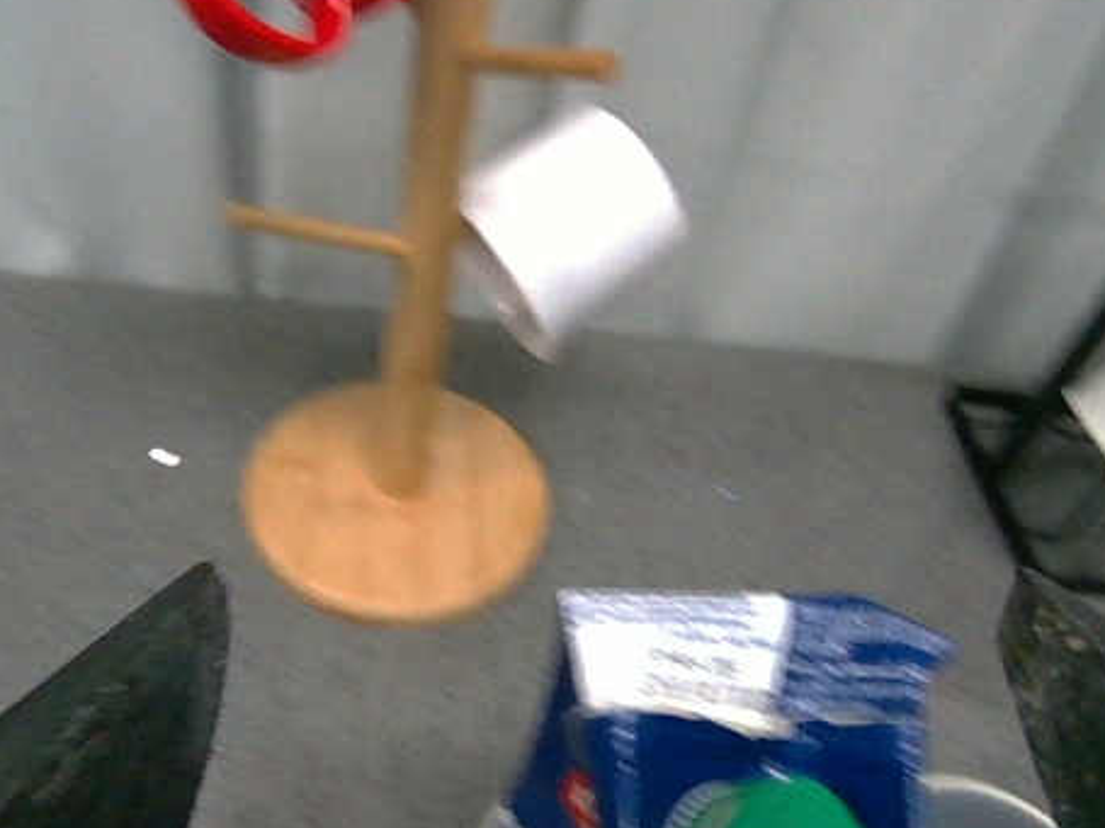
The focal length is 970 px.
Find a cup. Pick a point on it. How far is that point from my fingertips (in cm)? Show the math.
Where the fingertips would meet: at (602, 630), depth ≈ 10.2 cm
Cup: at (574, 214), depth ≈ 32.8 cm
Forward = object depth − fingertip depth = 32.8 − 10.2 = 22.6 cm
Right of the fingertips ≈ 1.0 cm
Down from the fingertips ≈ -9.3 cm
Distance = √(forward² + right² + down²) = √(22.6² + 1.0² + (-9.3)²) = 24.5 cm
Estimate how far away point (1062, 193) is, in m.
0.518
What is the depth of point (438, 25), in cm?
26.5
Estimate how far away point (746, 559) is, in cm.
44.3
